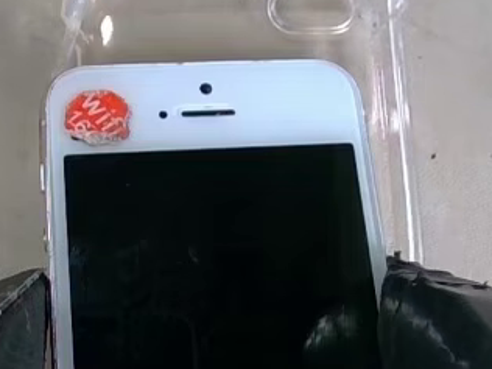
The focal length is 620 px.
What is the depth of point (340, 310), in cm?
9.7
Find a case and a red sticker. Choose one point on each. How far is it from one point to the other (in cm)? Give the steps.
Case: pixel (290, 2), depth ≈ 12.4 cm
Red sticker: pixel (95, 119), depth ≈ 10.4 cm
Offset across the image ≈ 4.7 cm
Depth offset = 12.4 − 10.4 = 2.0 cm
Total distance = √(offset across the image² + depth offset²) = √(4.7² + 2.0²) = 5.1 cm
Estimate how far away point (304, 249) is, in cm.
10.0
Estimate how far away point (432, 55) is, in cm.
12.4
